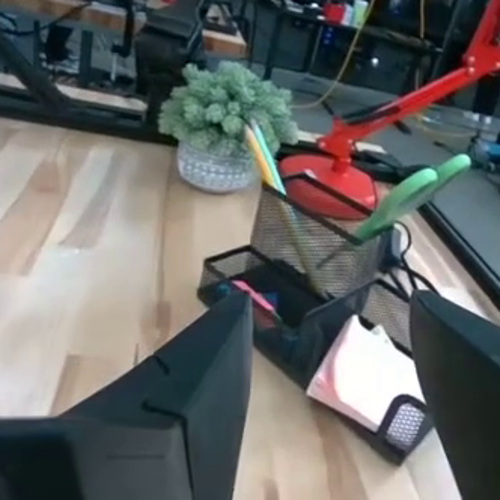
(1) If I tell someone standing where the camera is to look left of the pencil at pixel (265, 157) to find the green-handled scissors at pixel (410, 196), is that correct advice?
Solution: no
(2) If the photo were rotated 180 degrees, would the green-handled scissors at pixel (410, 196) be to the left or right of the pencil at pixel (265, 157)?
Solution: left
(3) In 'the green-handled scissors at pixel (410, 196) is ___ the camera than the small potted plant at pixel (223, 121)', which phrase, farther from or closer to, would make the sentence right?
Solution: closer to
